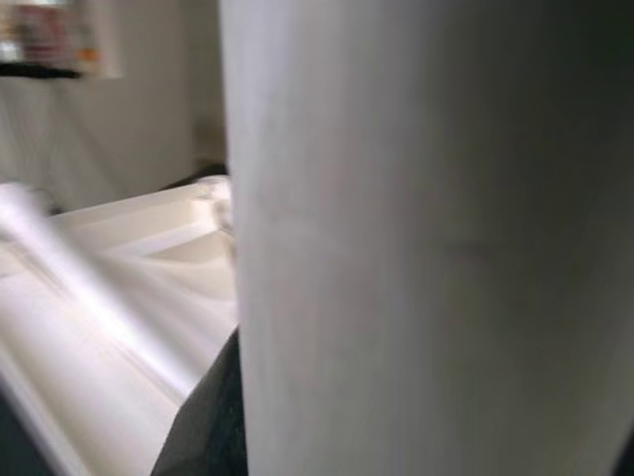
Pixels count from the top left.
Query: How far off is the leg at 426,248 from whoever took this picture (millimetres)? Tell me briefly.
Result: Its depth is about 54 millimeters.
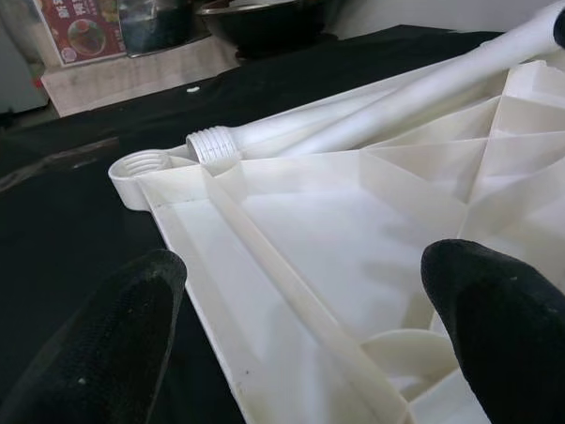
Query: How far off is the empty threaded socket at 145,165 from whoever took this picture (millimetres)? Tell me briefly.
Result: Its depth is about 337 millimeters.
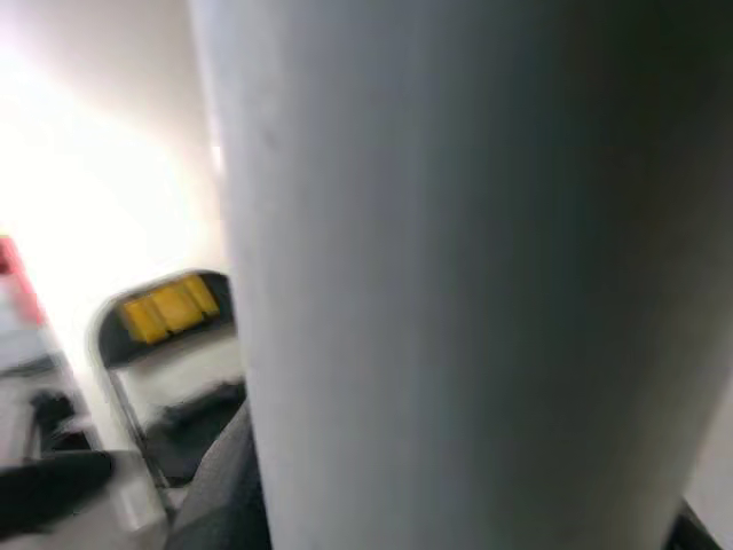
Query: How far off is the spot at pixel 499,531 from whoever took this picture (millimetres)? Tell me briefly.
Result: Its depth is about 77 millimeters.
